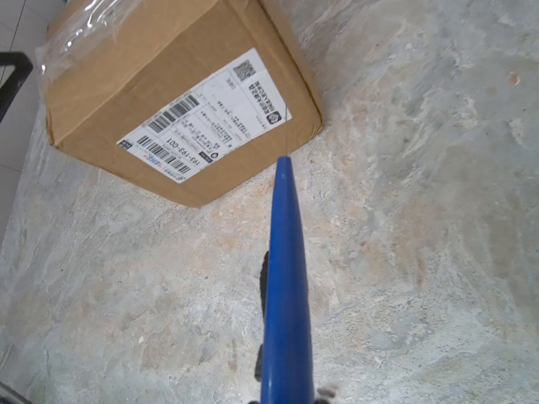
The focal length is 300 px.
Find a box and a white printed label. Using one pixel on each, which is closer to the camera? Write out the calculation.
Box: at (179, 85), depth ≈ 20.8 cm
White printed label: at (232, 107), depth ≈ 24.0 cm
Compare the depths: 20.8 < 24.0
Closer to the camera: box
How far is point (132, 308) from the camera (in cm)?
38.5
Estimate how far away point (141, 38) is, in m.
0.190
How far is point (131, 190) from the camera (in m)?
0.426
